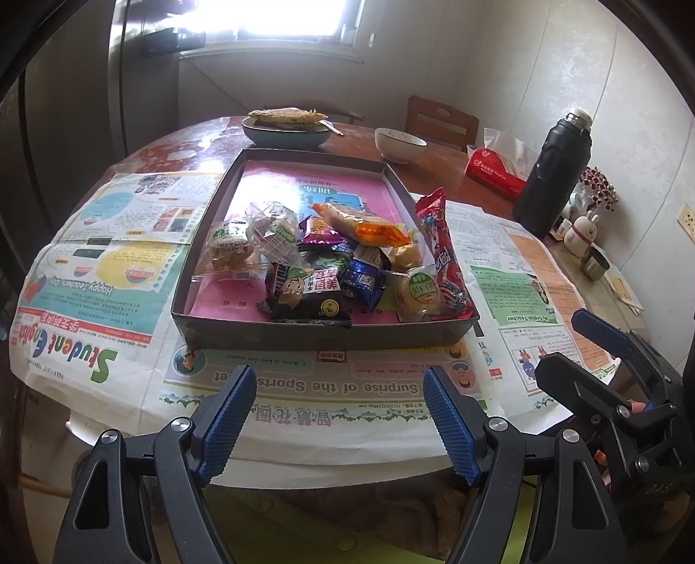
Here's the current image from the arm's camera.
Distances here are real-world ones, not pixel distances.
Straight-line distance, the point at [232, 416] to the point at [282, 183]: 31.7 centimetres.
Seen from the camera, the point at [526, 237] lies at a depth of 42.9 centimetres.
From the camera's viewpoint, the closer of the point at [282, 183] and the point at [232, 416] is the point at [232, 416].
Comparing the point at [188, 374] with the point at [450, 156], the object at greater depth is the point at [450, 156].
The 3D distance between the point at [450, 156] and the point at [526, 237] comes to 42.3 centimetres.
The point at [278, 157] appears at a camera distance of 36.5 centimetres.
